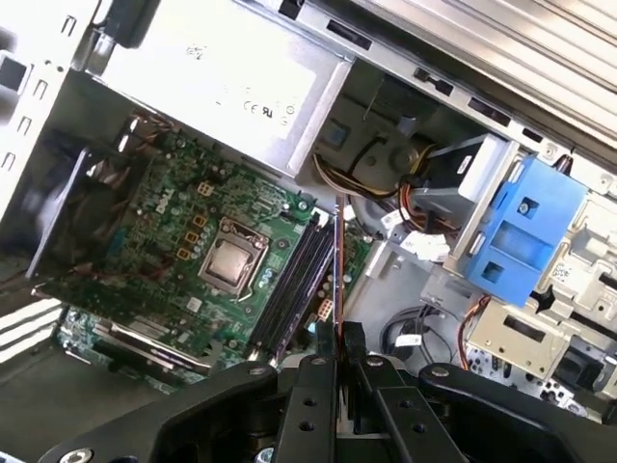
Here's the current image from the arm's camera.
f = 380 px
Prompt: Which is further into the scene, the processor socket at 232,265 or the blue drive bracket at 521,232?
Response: processor socket

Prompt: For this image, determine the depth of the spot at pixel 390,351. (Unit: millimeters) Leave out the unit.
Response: 384

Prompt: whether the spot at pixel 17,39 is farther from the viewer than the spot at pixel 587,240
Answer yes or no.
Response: yes

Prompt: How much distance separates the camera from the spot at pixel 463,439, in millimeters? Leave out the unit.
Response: 100

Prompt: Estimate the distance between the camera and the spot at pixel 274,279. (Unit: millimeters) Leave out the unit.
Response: 382

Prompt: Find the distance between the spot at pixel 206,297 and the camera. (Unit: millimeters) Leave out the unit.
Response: 383

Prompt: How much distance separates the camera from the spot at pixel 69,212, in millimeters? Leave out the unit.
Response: 248

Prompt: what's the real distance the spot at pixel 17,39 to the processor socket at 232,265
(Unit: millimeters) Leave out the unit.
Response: 300

